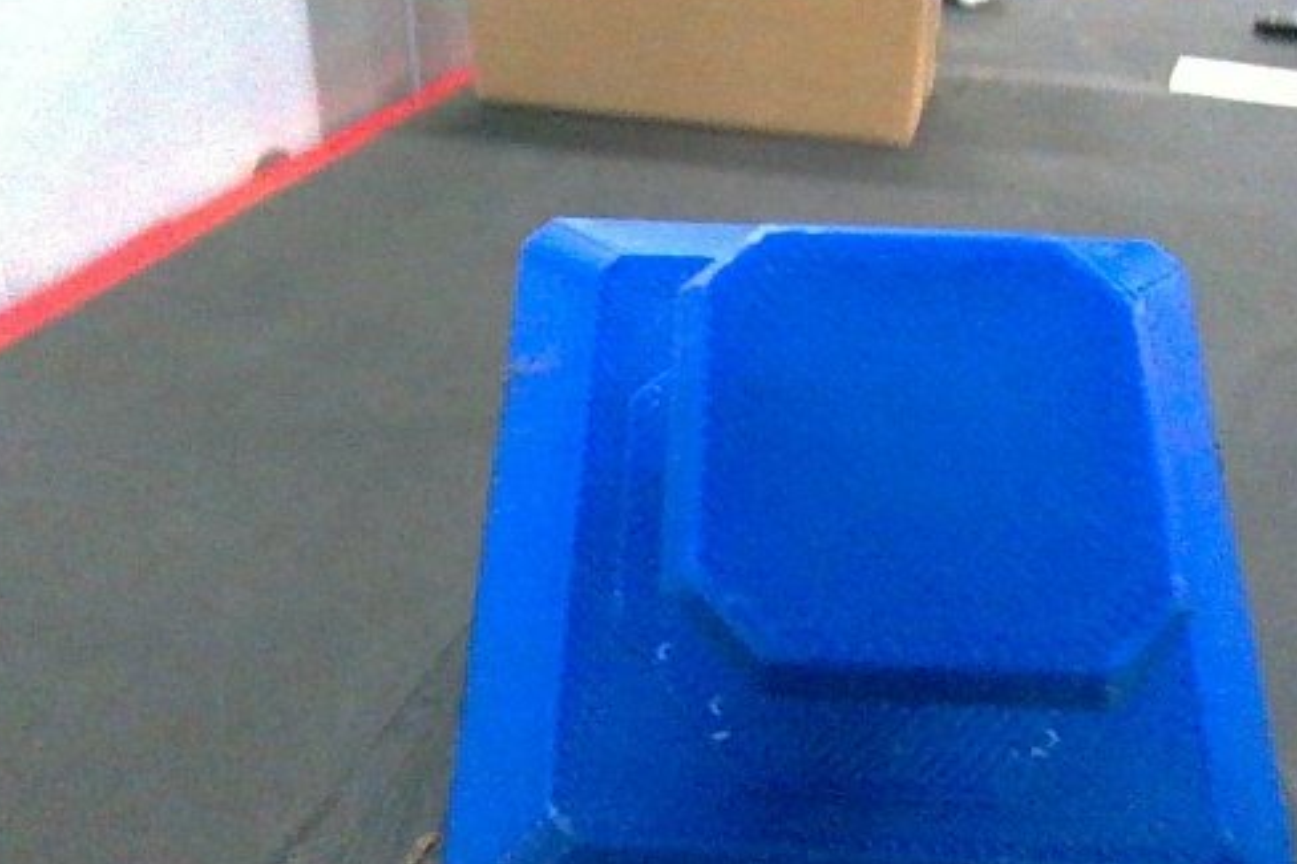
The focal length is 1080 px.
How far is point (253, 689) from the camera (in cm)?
40.8
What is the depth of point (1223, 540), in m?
0.065
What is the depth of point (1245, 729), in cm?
6.2
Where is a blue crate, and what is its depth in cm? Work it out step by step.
Pixel: (782, 782)
Edge pixels: (481, 594), (1246, 619)
Size in the image = sqrt((1246 - 481)**2 + (619 - 594)**2) = 765 px
Real size ~ 4.6 cm
Distance = focal length * real size / size in the image = 1080 * 4.6 / 765 = 6.5 cm
